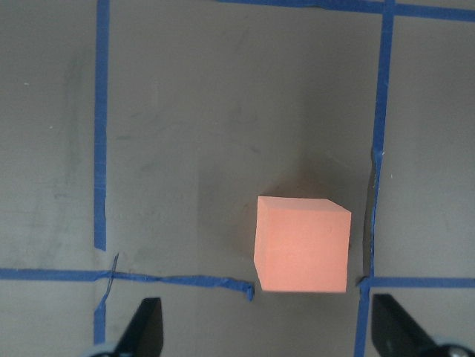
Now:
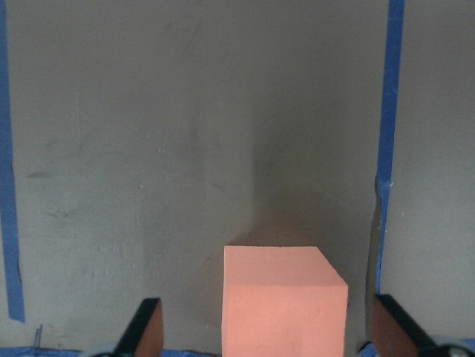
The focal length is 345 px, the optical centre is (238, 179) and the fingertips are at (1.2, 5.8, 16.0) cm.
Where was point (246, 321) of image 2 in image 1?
[280, 235]
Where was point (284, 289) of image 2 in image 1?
[307, 212]
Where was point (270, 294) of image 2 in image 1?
[297, 216]
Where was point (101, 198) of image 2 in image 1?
[169, 157]
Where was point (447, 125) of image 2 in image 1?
[424, 110]
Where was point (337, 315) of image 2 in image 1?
[343, 233]
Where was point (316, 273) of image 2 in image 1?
[329, 206]
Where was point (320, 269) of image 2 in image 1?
[331, 206]
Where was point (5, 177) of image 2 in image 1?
[100, 138]
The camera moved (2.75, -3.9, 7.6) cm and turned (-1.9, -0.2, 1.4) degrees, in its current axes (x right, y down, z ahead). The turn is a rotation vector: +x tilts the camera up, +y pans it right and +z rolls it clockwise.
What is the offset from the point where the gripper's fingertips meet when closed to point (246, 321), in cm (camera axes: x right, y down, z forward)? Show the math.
Same point in image 1: (280, 235)
Lens distortion: small
Without the rotation = (280, 235) rotated by (1.9, 0.2, -1.4) degrees = (282, 222)
Parallax in y = 222 − 321 = -99 px
Pixels from centre = 222 − 179 = 43 px
Depth = (focal length × move down − pixels from centre × move ahead) ÷ parallax = (345 × (-3.9) − 43 × 7.6) ÷ (-99) = (-1345.5 − 326.8) ÷ (-99) = -1672.3 ÷ (-99) = 16.9 cm
Right of the camera = (x − centre x) × depth ÷ focal length = (246 − 238) × 16.9 ÷ 345 = 0.4 cm
Down from the camera = (y − centre y) × depth ÷ focal length = (321 − 179) × 16.9 ÷ 345 = 7.0 cm
From the fingertips = (right, down, depth) − fingertips = (0.4, 7.0, 16.9) − (1.2, 5.8, 16.0) = (-0.8, 1.2, 0.9) cm
Between the fingers? maybe
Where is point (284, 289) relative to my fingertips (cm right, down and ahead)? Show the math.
Same point in image 1: (307, 212)
Lens distortion: small
Without the rotation = (307, 212) rotated by (1.9, 0.2, -1.4) degrees = (309, 199)
Parallax in y = 199 − 289 = -90 px
Pixels from centre = 199 − 179 = 20 px
Depth = (focal length × move down − pixels from centre × move ahead) ÷ parallax = (345 × (-3.9) − 20 × 7.6) ÷ (-90) = (-1345.5 − 152) ÷ (-90) = -1497.5 ÷ (-90) = 16.6 cm
Right of the camera = (x − centre x) × depth ÷ focal length = (284 − 238) × 16.6 ÷ 345 = 2.2 cm
Down from the camera = (y − centre y) × depth ÷ focal length = (289 − 179) × 16.6 ÷ 345 = 5.3 cm
From the fingertips = (right, down, depth) − fingertips = (2.2, 5.3, 16.6) − (1.2, 5.8, 16.0) = (1.0, -0.5, 0.6) cm
Between the fingers? maybe
